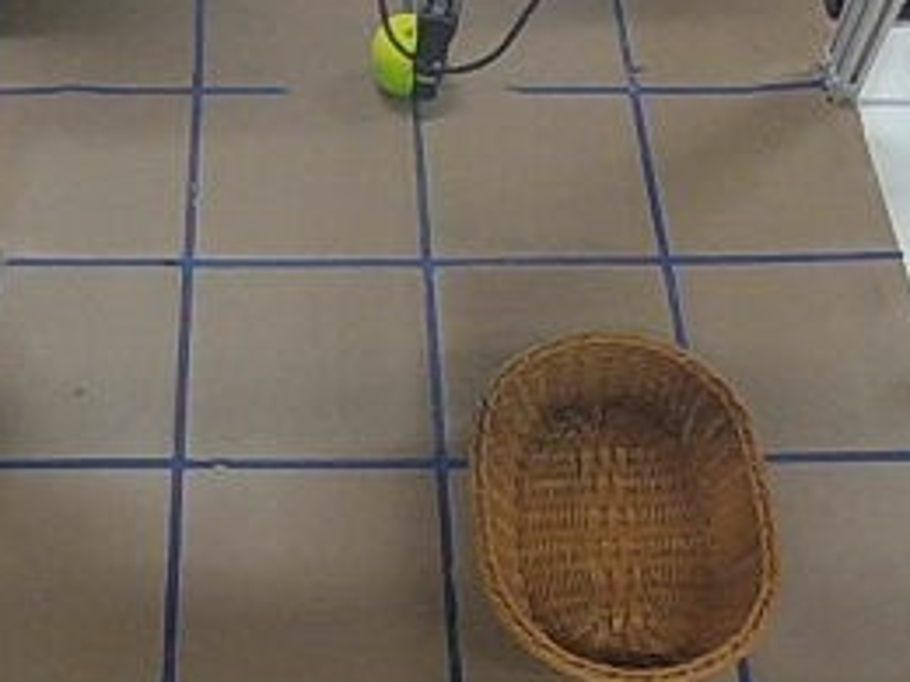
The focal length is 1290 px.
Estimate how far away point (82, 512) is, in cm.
115.5
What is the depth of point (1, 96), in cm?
141.4
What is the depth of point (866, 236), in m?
1.308
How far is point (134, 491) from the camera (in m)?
1.162
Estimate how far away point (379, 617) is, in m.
1.102
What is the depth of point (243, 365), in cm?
123.2
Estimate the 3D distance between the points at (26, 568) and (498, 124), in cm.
70.9
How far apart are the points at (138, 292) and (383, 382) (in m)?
0.263
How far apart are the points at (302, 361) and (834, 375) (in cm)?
50.4
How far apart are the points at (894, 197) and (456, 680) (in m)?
0.804
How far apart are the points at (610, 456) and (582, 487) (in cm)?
4.3
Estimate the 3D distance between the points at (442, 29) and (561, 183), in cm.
36.1
